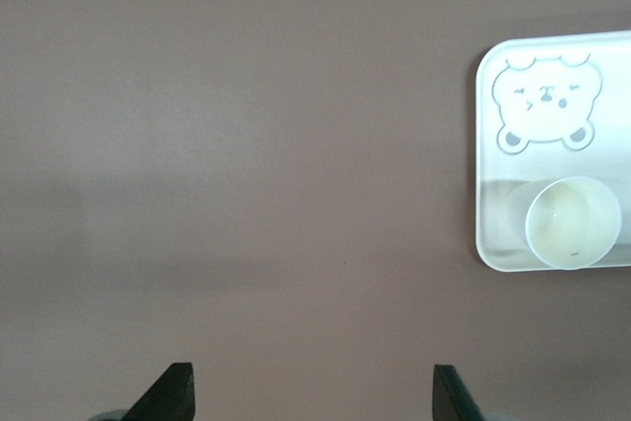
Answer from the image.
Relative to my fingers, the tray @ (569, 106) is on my right.
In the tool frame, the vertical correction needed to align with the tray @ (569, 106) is 16.3 cm up.
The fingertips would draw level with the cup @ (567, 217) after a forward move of 21.7 cm.
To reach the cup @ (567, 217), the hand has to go right.
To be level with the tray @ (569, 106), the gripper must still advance 23.9 cm.
